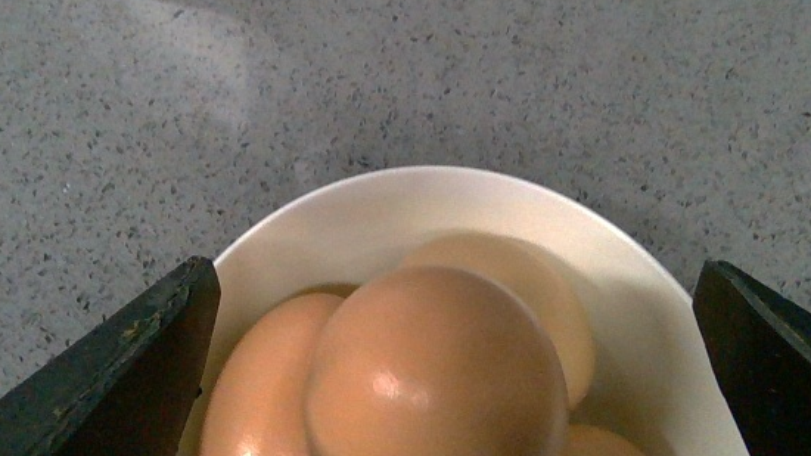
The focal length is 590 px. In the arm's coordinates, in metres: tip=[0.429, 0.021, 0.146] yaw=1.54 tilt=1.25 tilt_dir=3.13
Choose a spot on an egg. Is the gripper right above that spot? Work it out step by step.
Egg: pixel (435, 387)
Spot straight below the gripper: (445, 276)
Gap right in the image ≈ -0.002 m
Gap up in the image ≈ -0.020 m
Image right, in the arm's axes = (cos(yaw), sin(yaw)) = (cos(1.54), sin(1.54)) = (0.031, 1.000)
Image up, in the arm's axes = (-sin(yaw), cos(yaw)) = (-1.000, 0.031)
Move = gap right × image right + gap up × image up = -0.002 × (0.031, 1.000) + (-0.020) × (-1.000, 0.031) = (0.020, -0.003) m
New position = tip + move = (0.429, 0.021) + (0.020, -0.003) = (0.449, 0.018) m
Distance to move = √(0.020² + (-0.003)²) = 0.02022 m
Lined up (within 0.02 m)? 0.02022 ≥ 0.02, so no
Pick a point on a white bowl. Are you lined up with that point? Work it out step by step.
White bowl: pixel (350, 229)
Spot straight below the gripper: (445, 276)
Gap right in the image ≈ -0.022 m
Gap up in the image ≈ 0.030 m
Image right, in the arm's axes = (cos(yaw), sin(yaw)) = (cos(1.54), sin(1.54)) = (0.031, 1.000)
Image up, in the arm's axes = (-sin(yaw), cos(yaw)) = (-1.000, 0.031)
Move = gap right × image right + gap up × image up = -0.022 × (0.031, 1.000) + 0.030 × (-1.000, 0.031) = (-0.031, -0.021) m
New position = tip + move = (0.429, 0.021) + (-0.031, -0.021) = (0.398, 0.000) m
Distance to move = √((-0.031)² + (-0.021)²) = 0.037 m
Lined up (within 0.02 m)? 0.037 ≥ 0.02, so no
